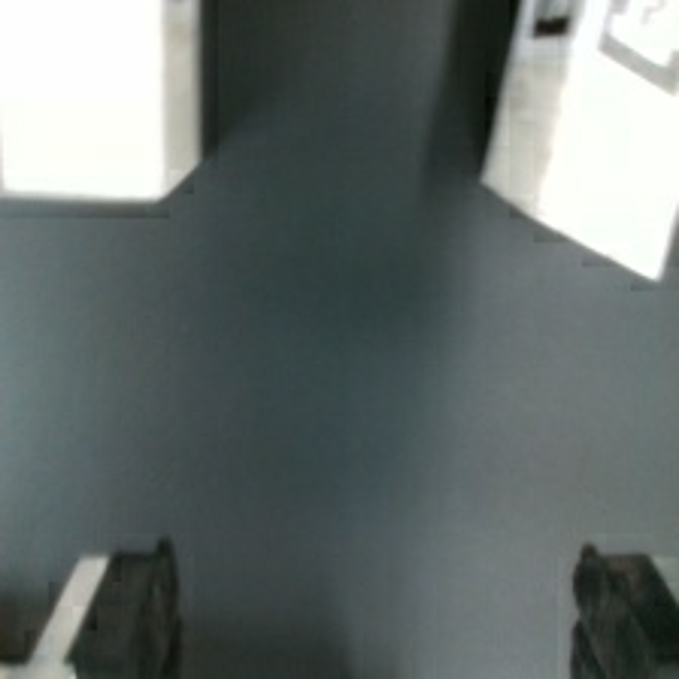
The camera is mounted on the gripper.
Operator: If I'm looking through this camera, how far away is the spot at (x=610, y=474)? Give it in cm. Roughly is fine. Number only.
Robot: 15
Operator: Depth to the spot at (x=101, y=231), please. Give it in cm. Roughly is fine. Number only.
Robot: 12
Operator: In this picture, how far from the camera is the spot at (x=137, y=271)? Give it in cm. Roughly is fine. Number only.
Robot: 12
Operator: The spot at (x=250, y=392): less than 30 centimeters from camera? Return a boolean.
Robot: True
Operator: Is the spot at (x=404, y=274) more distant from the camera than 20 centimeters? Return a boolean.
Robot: False
